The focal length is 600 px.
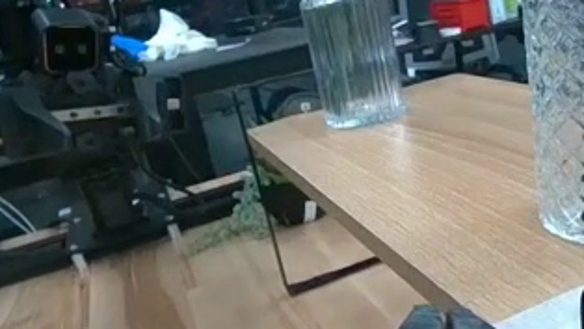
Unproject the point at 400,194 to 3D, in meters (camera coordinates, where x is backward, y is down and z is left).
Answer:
(-0.281, 0.014, -0.052)

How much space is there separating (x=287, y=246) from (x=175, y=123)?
165 mm

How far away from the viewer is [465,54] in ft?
9.36

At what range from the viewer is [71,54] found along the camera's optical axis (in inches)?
22.88

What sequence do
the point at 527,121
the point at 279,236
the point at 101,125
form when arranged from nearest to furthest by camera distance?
the point at 527,121 → the point at 101,125 → the point at 279,236

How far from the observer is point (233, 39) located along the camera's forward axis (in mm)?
1477

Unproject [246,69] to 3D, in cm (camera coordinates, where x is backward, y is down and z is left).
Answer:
(-125.4, -18.6, 8.3)

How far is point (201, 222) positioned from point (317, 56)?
0.39 m

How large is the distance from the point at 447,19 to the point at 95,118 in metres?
2.23

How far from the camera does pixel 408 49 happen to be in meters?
2.50

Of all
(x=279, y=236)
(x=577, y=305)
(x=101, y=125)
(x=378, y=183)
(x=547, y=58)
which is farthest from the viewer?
(x=279, y=236)

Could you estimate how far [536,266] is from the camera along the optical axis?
0.19 metres

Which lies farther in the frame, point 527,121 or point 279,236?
point 279,236

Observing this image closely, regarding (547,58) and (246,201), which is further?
(246,201)

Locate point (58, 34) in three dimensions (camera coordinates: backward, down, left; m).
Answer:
(-0.571, -0.110, 0.196)

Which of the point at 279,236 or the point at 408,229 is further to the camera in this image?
the point at 279,236

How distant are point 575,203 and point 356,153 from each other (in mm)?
178

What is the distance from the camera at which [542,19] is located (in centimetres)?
18.8

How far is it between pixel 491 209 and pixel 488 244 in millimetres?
32

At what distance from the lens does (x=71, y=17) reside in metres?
0.58

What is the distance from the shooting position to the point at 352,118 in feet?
1.39

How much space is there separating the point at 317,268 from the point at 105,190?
0.29m

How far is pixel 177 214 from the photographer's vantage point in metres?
0.76
